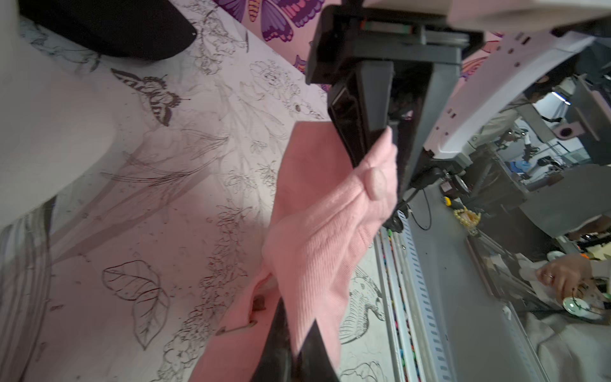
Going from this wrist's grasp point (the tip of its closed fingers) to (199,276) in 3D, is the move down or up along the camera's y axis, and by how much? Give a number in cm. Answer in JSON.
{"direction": "down", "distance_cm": 3.1}

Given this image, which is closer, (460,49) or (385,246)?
(460,49)

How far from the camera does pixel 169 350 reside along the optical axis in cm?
17.1

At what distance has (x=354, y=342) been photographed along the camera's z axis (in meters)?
0.271

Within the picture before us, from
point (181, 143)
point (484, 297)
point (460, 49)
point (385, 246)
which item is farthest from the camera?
point (484, 297)

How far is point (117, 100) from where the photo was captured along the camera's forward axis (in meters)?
0.248

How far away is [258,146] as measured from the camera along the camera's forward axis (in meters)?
0.345

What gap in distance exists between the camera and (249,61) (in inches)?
18.07

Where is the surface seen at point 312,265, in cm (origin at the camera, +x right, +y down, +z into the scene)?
(0.6, 2.7, 7.9)

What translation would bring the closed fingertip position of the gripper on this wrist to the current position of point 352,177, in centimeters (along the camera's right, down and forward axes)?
(2.7, -5.5, 0.5)

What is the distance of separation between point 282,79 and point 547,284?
1.121m

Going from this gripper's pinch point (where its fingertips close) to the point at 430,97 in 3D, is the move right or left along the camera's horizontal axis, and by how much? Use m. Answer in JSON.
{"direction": "right", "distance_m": 0.081}

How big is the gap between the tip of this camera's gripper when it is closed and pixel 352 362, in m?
0.228

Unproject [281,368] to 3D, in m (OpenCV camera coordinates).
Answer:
(-0.004, 0.045, 0.057)

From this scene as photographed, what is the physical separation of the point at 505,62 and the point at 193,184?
1.383ft

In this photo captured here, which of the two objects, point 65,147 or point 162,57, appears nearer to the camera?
point 65,147

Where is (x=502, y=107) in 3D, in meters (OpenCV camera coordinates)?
(0.302, -0.108, 0.312)

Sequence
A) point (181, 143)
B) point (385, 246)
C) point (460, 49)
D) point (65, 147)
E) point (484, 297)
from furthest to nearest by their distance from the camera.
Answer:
point (484, 297) → point (385, 246) → point (181, 143) → point (65, 147) → point (460, 49)

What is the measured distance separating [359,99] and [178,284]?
0.681 feet

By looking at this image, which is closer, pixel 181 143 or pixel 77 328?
pixel 77 328

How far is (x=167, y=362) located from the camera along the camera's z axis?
167 millimetres

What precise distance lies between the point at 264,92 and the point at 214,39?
13.5 cm

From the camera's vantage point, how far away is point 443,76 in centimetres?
12.6

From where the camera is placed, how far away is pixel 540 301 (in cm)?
73.6

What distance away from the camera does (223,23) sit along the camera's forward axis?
474 millimetres

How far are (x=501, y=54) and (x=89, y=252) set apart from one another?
1.636 feet

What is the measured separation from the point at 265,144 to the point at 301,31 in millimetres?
381
